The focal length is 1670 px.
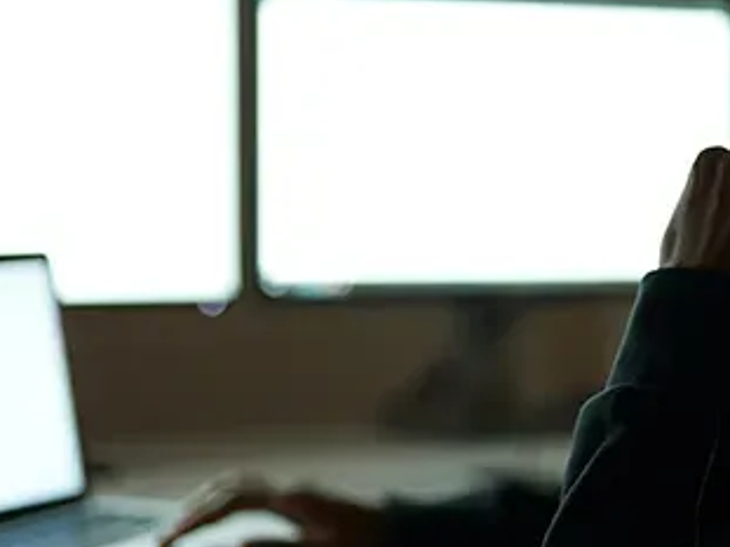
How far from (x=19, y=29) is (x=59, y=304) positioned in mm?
250

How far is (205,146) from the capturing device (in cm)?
163

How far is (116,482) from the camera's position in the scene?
5.23ft

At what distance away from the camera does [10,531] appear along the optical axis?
1.32 m

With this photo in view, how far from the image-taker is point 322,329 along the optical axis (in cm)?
198

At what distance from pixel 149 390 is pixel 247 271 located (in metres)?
0.29

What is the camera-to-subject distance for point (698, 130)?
1.80 m

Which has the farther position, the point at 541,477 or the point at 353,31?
the point at 353,31

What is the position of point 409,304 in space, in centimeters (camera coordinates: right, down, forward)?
(5, 3, 171)

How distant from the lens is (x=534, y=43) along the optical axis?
5.69 ft

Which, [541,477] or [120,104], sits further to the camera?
[120,104]

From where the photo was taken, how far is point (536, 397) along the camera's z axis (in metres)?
2.06

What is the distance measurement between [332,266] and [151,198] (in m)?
0.20

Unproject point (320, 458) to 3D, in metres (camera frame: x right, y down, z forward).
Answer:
(-0.05, 0.19, 1.71)

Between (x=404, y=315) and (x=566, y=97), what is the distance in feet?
1.29

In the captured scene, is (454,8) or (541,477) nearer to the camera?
(541,477)

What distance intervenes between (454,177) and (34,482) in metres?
0.55

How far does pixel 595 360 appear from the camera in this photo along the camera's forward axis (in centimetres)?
214

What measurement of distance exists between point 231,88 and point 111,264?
0.70 feet

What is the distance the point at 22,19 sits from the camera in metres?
1.52

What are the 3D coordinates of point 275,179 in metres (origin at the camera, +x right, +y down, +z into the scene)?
(-0.09, -0.09, 1.65)

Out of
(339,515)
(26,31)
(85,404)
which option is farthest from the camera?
(85,404)

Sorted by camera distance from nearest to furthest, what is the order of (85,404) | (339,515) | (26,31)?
(339,515), (26,31), (85,404)
